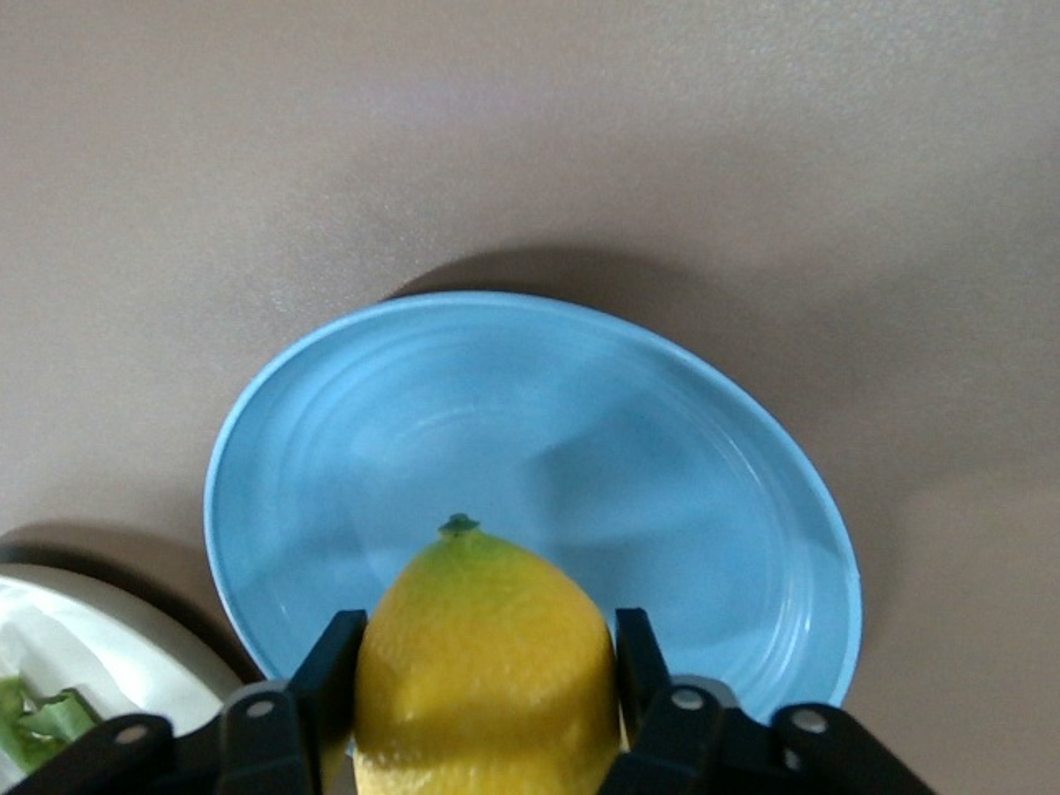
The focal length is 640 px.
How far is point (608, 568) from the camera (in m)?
0.201
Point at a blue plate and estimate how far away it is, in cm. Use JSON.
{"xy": [663, 431], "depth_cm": 17.8}
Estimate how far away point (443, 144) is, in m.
0.174
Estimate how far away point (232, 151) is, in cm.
18.9
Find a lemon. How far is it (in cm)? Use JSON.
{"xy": [481, 673], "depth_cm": 11.6}
